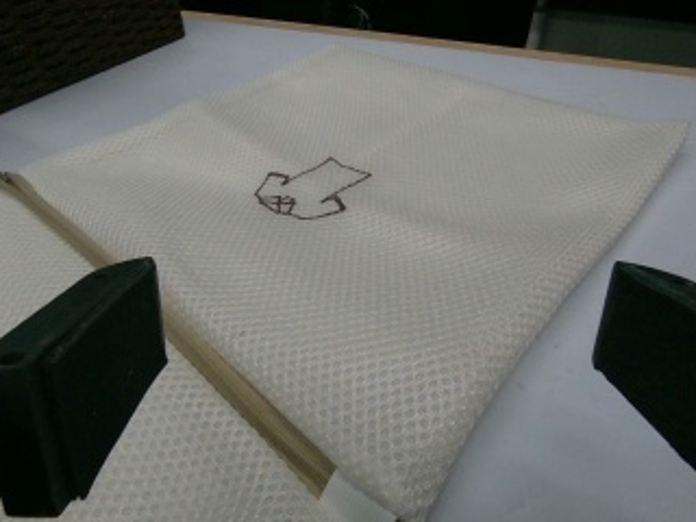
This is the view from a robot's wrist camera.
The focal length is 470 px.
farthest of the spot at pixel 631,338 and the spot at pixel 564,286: The spot at pixel 564,286.
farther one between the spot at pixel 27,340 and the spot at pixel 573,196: The spot at pixel 573,196.
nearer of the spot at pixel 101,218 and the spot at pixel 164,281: The spot at pixel 164,281.
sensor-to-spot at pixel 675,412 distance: 0.08 m.
